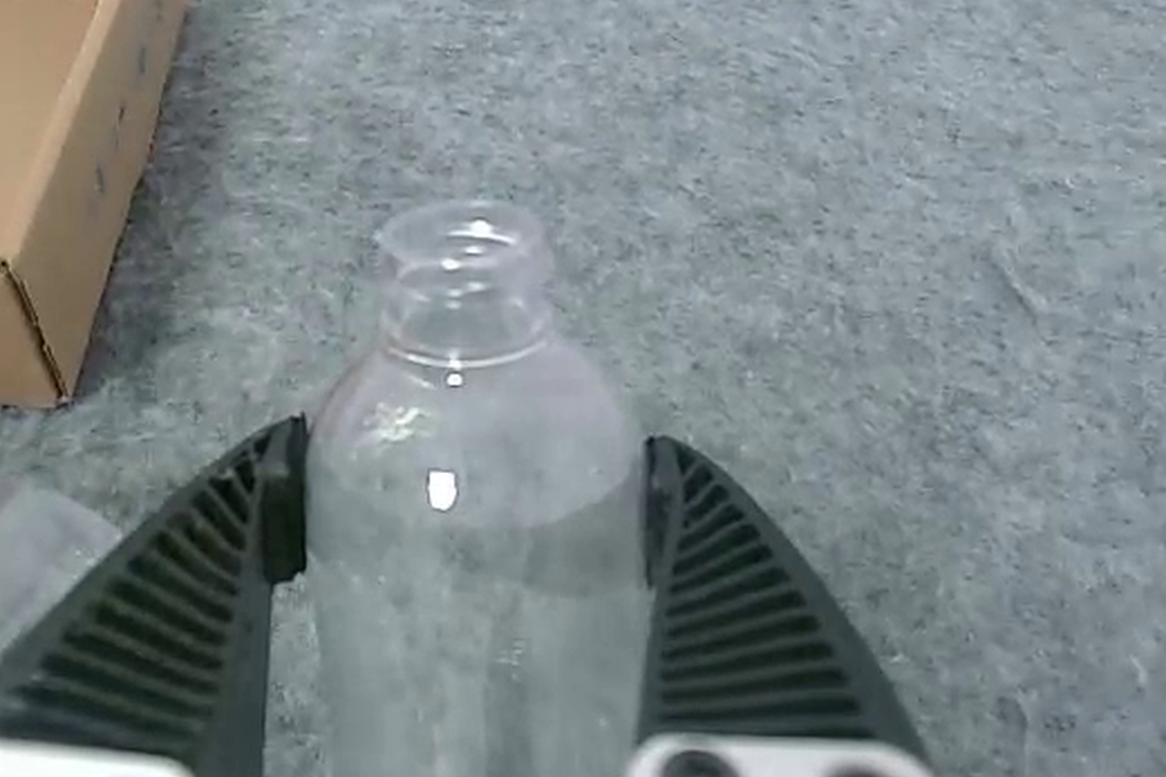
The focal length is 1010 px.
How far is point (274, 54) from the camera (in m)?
0.326
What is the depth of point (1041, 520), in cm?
24.8
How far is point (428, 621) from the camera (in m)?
0.129
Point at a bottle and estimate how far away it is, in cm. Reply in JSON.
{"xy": [477, 455], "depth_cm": 12.7}
